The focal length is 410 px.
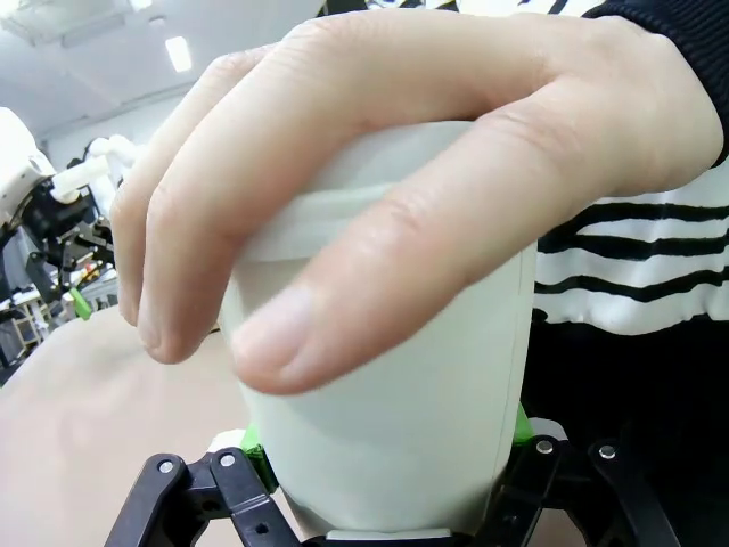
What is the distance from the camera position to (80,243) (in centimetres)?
43.0

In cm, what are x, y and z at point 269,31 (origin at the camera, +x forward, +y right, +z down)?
(405.6, -109.2, -289.5)

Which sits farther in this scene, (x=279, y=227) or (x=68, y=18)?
(x=68, y=18)

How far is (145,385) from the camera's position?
0.413m

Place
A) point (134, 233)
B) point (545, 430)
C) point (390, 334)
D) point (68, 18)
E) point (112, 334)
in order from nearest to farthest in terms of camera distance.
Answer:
point (390, 334) → point (134, 233) → point (545, 430) → point (112, 334) → point (68, 18)

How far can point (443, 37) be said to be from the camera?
0.063m

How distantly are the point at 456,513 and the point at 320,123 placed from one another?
0.300 feet

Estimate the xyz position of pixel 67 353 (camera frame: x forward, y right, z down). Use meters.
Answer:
(0.565, -0.500, 0.117)

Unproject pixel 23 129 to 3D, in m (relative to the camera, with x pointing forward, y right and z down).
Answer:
(0.381, -0.447, -0.202)

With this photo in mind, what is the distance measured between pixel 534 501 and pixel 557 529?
5.33 inches

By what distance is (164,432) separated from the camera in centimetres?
32.3

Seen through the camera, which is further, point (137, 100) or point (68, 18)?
point (137, 100)

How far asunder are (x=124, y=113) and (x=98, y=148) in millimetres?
4499

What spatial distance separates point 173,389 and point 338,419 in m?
0.386

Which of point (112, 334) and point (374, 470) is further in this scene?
point (112, 334)

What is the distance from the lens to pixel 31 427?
350 mm

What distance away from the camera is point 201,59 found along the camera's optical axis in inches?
174.20

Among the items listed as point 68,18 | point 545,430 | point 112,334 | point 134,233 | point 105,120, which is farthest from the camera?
point 105,120

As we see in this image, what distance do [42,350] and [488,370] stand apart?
83.0cm

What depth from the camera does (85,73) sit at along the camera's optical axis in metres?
3.279

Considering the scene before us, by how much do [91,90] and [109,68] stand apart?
73.7 cm

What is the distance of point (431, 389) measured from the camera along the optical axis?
0.074 metres

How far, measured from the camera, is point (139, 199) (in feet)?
0.257
